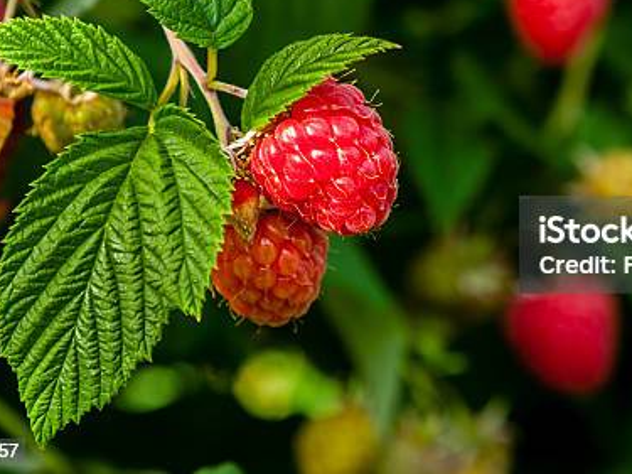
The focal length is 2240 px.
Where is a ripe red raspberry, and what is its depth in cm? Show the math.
Pixel: (329, 161)
Edges: (292, 107), (376, 226)
Size in the image = sqrt((376 - 292)^2 + (226 - 107)^2) = 146 px
Physical size ≈ 1.9 cm
Distance from the camera = focal length * physical size / size in the image = 2240 * 1.9 / 146 = 29.2 cm
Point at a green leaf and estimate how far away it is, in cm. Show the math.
Pixel: (108, 262)
Edges: (27, 410), (189, 117)
Size in the image = sqrt((189 - 27)^2 + (410 - 117)^2) = 335 px
Physical size ≈ 4.2 cm
Distance from the camera = focal length * physical size / size in the image = 2240 * 4.2 / 335 = 28.1 cm
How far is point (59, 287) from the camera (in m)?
0.285
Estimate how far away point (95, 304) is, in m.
0.285
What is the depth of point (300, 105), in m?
0.293
